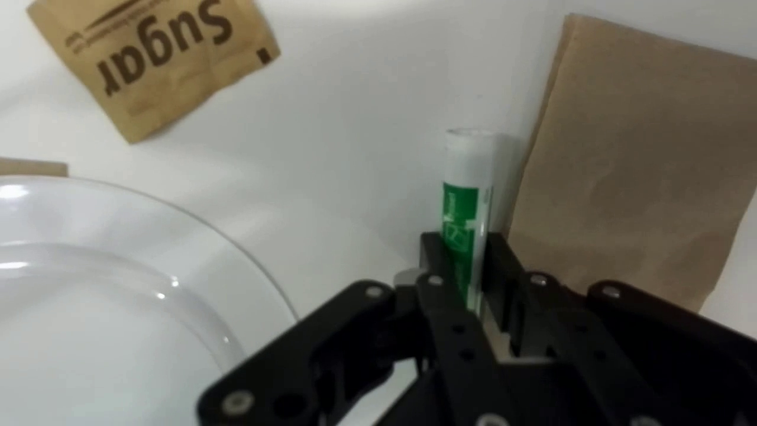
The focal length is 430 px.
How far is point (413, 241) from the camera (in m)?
0.179
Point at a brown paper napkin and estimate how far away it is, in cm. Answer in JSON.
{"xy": [640, 175], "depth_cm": 18.0}
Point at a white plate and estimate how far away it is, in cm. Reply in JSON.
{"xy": [140, 303], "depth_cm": 16.9}
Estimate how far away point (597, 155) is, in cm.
17.5
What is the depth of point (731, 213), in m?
0.191
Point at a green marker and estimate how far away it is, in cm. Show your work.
Location: (471, 142)
Opposite edges: (442, 217), (488, 223)
Size in pixels = sqrt((488 - 442)^2 + (223 - 217)^2) = 46 px
Actual size ≈ 1.6 cm
Depth = focal length * actual size / size in pixels = 430 * 1.6 / 46 = 15.0 cm
